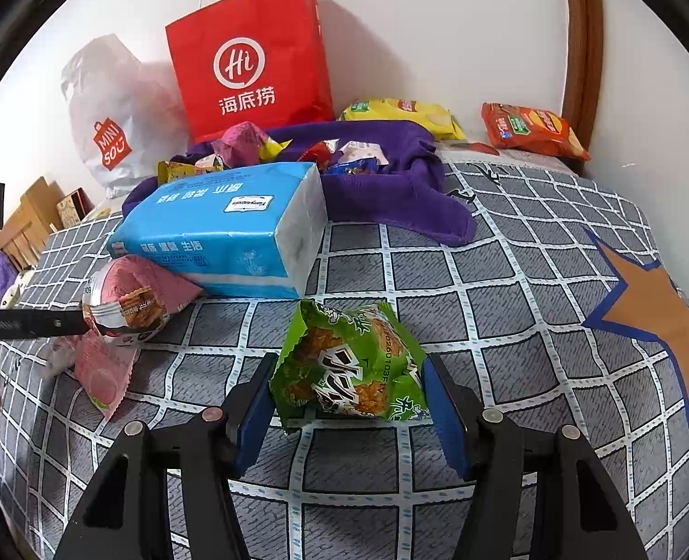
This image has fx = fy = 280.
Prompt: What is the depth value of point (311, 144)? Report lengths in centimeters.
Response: About 36.3 cm

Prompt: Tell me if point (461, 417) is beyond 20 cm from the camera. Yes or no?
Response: No

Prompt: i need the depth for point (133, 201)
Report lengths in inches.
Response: About 10.3 in

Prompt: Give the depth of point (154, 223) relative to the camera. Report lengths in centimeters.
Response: About 15.6 cm

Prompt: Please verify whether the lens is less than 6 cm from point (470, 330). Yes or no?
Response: No

